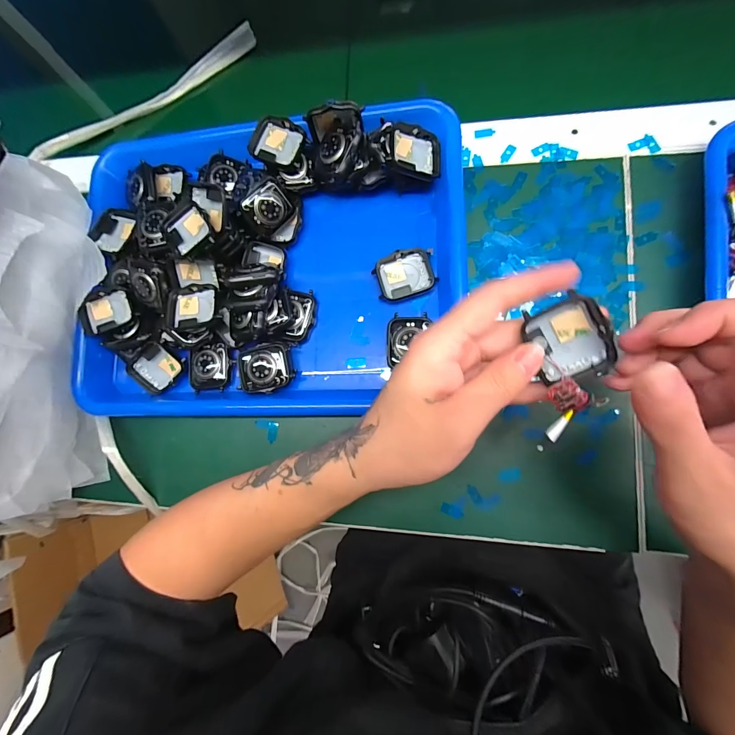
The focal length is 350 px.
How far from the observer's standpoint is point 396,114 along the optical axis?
0.898ft

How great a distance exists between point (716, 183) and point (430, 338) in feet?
0.798

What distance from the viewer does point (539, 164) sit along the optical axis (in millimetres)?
285

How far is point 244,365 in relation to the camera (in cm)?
28.1

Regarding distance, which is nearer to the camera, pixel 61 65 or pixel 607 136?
pixel 607 136

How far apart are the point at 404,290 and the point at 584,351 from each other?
0.142 m

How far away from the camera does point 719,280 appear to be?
0.230 meters

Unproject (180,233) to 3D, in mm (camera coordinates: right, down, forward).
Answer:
(-150, -108, 277)

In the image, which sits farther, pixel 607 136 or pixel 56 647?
pixel 607 136

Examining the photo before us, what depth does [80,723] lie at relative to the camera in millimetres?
181

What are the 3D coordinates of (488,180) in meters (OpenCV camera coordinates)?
(0.102, -0.157, 0.291)

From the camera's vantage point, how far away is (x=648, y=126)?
0.278 meters

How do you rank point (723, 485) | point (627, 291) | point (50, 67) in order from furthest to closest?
point (50, 67) → point (627, 291) → point (723, 485)

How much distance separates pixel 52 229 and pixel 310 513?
1.008ft

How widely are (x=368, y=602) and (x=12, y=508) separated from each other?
1.072 feet

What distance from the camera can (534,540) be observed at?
25.5 cm

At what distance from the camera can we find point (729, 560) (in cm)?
15.3

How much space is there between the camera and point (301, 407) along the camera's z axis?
0.952ft

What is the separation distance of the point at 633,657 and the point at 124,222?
638 millimetres

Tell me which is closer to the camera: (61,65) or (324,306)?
(324,306)

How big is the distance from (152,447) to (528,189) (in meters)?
0.390

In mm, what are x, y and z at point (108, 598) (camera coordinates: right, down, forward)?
(-171, 152, 228)

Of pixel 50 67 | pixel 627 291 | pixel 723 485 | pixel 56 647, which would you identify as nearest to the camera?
pixel 723 485
